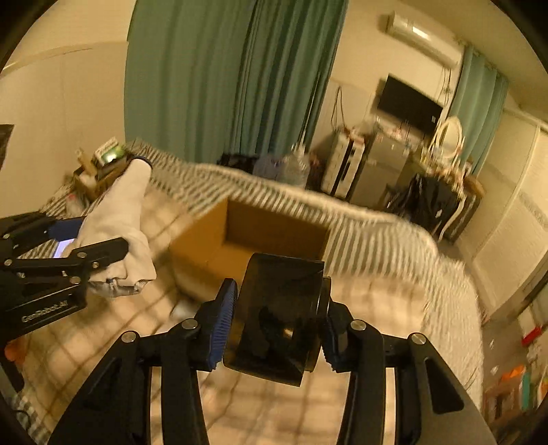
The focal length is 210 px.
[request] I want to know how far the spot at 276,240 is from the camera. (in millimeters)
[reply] 431 mm.
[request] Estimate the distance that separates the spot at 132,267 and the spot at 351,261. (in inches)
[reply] 15 in.
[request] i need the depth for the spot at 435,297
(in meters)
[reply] 0.37 m.
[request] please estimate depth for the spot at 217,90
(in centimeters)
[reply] 152 cm.
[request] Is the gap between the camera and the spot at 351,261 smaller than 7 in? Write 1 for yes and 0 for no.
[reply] 0
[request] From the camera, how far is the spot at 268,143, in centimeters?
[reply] 227 cm.
